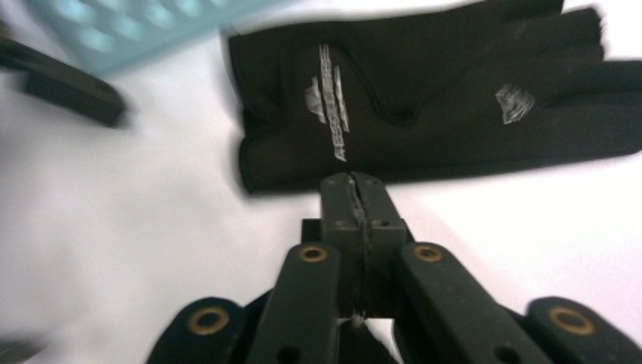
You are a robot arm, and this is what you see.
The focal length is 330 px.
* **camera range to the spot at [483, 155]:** 12.1 cm
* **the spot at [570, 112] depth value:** 12.5 cm
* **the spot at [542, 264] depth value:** 13.2 cm
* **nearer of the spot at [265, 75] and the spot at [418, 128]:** the spot at [418, 128]
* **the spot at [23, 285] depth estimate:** 12.2 cm
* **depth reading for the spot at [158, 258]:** 12.8 cm
